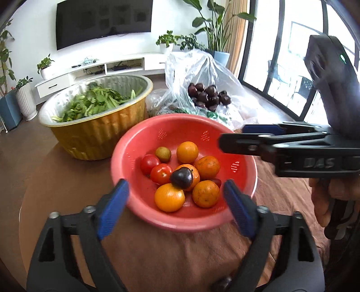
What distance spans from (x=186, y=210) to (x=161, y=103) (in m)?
0.217

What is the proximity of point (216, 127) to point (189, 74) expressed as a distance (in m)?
0.150

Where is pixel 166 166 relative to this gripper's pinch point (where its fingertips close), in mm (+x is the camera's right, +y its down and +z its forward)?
(-12, -3, 57)

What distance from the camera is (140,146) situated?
8.53 inches

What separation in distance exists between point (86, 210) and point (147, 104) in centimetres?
30.1

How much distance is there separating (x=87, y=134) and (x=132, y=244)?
164mm

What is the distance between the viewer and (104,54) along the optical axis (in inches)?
57.31

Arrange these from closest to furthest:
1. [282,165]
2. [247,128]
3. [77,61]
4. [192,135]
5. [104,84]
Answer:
[282,165]
[247,128]
[192,135]
[104,84]
[77,61]

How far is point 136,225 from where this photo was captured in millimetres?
157

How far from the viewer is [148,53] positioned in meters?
1.650

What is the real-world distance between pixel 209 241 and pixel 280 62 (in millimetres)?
2577

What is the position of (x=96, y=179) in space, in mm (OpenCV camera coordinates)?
(-131, 59, 198)

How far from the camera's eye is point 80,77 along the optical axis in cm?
143.5

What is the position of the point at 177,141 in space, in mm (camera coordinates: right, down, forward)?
(3, -5, 258)

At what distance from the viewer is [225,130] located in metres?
0.226

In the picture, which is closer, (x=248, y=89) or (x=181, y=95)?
(x=181, y=95)

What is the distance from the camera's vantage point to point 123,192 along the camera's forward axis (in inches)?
3.78

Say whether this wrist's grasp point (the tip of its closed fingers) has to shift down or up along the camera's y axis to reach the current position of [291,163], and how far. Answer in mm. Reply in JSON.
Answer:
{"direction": "up", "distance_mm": 23}

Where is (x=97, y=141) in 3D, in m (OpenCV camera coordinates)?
(-0.121, -0.005, 0.191)

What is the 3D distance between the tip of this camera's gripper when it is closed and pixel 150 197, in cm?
7.3

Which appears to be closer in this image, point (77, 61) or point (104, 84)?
point (104, 84)

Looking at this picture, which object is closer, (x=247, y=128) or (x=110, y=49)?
(x=247, y=128)

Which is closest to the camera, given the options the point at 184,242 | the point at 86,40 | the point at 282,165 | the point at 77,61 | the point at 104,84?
the point at 282,165

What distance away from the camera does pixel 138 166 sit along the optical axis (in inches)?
8.24

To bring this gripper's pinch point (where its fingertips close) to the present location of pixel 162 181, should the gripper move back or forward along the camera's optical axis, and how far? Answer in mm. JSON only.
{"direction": "forward", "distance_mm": 48}

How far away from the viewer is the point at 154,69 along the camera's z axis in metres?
1.634

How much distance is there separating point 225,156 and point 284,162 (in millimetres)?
158
